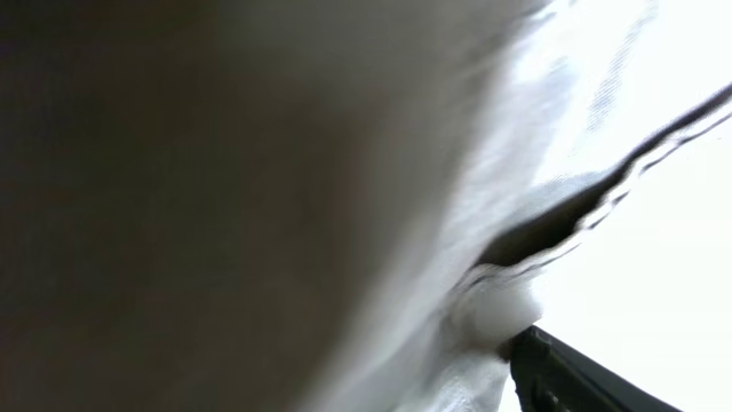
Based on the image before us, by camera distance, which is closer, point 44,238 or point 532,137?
point 44,238

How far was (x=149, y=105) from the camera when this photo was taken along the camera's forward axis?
7.2 centimetres

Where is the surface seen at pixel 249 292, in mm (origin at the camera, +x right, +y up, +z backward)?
(-29, -21, -92)

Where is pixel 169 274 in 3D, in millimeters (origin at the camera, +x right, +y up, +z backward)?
(-45, -15, -84)

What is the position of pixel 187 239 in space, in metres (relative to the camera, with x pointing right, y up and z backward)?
(-0.040, -0.007, -0.083)

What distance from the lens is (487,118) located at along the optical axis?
0.102 m

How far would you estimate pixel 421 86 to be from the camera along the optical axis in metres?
0.092

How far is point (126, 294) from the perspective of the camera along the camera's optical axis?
0.082m

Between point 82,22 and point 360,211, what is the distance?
66 millimetres

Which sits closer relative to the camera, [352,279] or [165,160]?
[165,160]

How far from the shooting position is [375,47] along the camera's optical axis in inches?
3.32

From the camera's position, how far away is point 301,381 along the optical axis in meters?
0.105

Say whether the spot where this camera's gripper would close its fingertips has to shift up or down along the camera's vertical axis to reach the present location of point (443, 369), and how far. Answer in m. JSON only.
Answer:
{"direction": "down", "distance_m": 0.018}

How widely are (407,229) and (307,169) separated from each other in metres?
0.033

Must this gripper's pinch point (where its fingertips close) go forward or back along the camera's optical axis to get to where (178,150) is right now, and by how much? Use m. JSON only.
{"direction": "back", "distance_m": 0.019}

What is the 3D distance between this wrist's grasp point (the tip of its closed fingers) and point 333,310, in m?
0.012

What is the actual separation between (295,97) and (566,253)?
0.099 metres

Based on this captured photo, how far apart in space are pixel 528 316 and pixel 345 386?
6.4 cm

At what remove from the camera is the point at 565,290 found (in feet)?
0.414

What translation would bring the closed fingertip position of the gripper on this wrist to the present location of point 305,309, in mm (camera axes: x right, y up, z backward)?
(-15, 7, -3)

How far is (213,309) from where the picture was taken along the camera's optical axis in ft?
0.297

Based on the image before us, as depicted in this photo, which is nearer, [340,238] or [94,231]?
[94,231]

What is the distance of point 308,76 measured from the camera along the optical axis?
8.1 cm

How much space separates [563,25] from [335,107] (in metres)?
0.067
